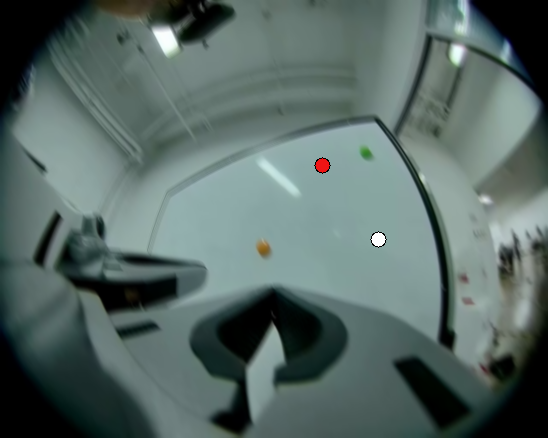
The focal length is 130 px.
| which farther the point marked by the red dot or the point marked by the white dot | point marked by the red dot |
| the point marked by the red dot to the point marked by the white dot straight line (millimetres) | 214 |
